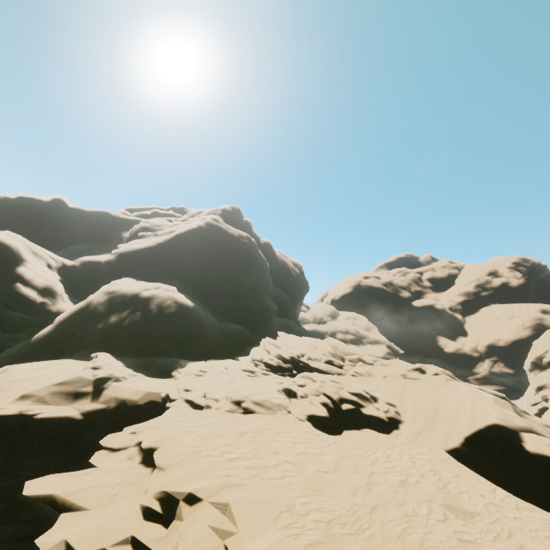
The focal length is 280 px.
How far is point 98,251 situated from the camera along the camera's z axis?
38.1 metres

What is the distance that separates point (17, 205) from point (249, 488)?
56.8m

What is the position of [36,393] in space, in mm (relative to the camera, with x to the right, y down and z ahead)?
(-12215, 6053, 14086)

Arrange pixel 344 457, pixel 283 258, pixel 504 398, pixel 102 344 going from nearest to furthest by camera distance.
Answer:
1. pixel 344 457
2. pixel 504 398
3. pixel 102 344
4. pixel 283 258

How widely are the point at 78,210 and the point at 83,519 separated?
171ft

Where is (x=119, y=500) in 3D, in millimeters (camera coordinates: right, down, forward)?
(-3080, 4480, 5461)

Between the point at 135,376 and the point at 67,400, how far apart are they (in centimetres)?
403

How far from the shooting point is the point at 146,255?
35.6m

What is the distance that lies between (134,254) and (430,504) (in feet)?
120

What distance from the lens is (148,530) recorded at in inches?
183

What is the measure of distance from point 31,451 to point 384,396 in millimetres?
17454

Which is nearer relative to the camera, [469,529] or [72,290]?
[469,529]

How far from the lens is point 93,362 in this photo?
59.5 ft

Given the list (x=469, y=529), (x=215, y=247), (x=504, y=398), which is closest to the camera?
(x=469, y=529)

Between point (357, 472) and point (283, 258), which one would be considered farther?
point (283, 258)

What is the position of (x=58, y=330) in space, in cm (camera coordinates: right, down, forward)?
(-1714, 438, 2172)

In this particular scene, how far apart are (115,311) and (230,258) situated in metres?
19.6

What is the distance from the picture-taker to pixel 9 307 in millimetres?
22250

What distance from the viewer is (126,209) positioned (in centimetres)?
6569

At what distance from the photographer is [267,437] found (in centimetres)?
934

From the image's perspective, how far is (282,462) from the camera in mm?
7020

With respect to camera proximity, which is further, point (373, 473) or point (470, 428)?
point (470, 428)

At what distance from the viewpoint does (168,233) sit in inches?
1594
